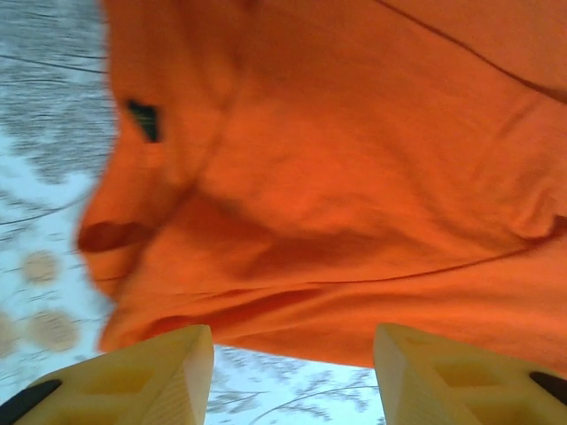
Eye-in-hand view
1. As seen in the photo, which lies farther from the camera: the spot at [305, 91] or the spot at [222, 357]?
A: the spot at [305, 91]
B: the spot at [222, 357]
B
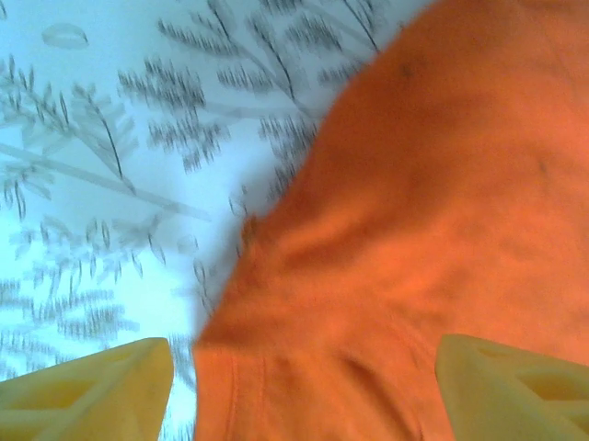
2. As seen in the photo, which lies farther from the camera: the spot at [263, 412] or the spot at [91, 186]?
A: the spot at [263, 412]
B: the spot at [91, 186]
A
